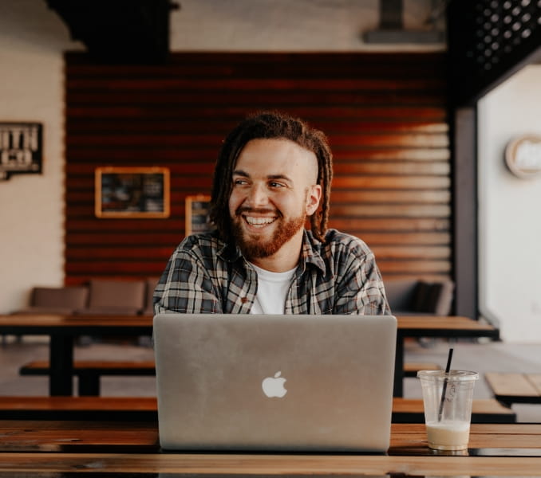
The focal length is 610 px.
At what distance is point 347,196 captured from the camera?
7.52 m

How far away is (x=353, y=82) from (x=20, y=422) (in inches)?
270

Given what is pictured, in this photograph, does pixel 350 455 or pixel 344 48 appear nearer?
pixel 350 455

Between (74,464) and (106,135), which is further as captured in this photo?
(106,135)

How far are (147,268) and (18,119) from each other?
7.94 ft

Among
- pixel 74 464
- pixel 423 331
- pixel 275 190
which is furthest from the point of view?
pixel 423 331

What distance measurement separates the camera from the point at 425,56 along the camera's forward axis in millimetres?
7523

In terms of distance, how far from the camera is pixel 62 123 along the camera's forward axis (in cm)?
751

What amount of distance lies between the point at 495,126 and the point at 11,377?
6294mm

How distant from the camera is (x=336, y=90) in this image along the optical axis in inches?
297

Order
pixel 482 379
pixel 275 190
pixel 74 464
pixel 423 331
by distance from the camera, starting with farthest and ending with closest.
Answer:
1. pixel 482 379
2. pixel 423 331
3. pixel 275 190
4. pixel 74 464

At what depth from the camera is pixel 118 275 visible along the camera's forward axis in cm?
754

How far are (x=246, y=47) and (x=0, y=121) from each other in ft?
10.4

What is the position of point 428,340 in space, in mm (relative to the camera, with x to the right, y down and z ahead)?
(1806, 1160, 6918)

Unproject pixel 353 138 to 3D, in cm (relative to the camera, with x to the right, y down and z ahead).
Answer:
(104, -125, 754)

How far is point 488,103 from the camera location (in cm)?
783

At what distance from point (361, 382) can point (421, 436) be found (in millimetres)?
288

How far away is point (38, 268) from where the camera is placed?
24.6ft

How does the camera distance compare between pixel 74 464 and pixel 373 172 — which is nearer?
pixel 74 464

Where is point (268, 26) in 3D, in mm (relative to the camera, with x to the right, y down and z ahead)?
(-25, -2637, 7523)

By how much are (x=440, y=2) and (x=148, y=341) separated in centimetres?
539

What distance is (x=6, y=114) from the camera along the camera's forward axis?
7.50 metres

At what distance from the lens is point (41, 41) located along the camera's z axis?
7539mm
